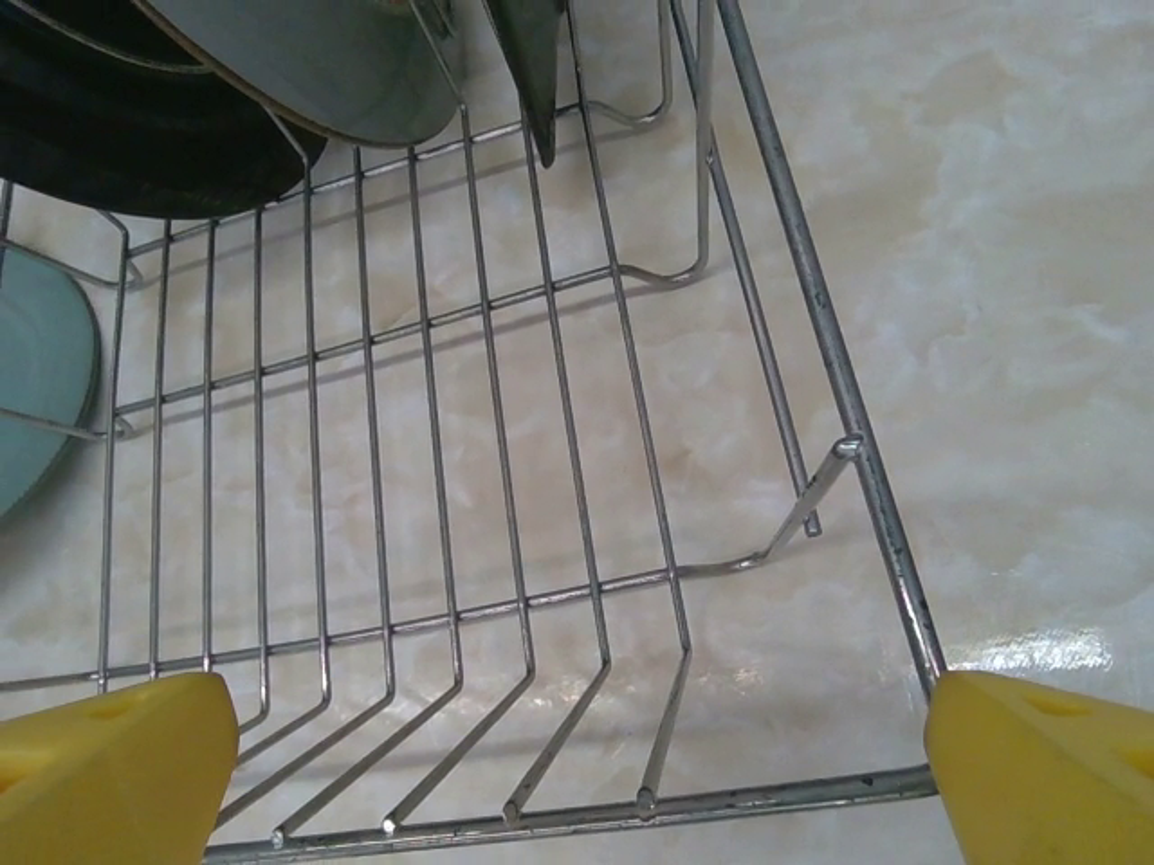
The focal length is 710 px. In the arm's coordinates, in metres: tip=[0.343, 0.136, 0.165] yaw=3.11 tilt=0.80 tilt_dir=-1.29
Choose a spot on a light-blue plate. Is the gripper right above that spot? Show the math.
Light-blue plate: at (49, 337)
Going straight down, the gripper lands at: (719, 677)
Gap right in the picture ≈ -0.328 m
Gap up in the picture ≈ 0.165 m
Picture right, in the arm's axes = (cos(yaw), sin(yaw)) = (cos(3.11), sin(3.11)) = (-1.000, 0.032)
Picture up, in the arm's axes = (-sin(yaw), cos(yaw)) = (-0.032, -1.000)
Move = gap right × picture right + gap up × picture up = -0.328 × (-1.000, 0.032) + 0.165 × (-0.032, -1.000) = (0.323, -0.175) m
New position = tip + move = (0.343, 0.136) + (0.323, -0.175) = (0.666, -0.039) m
Distance to move = √(0.323² + (-0.175)²) = 0.367 m
Lined up (within 0.02 m)? 0.367 ≥ 0.02, so no
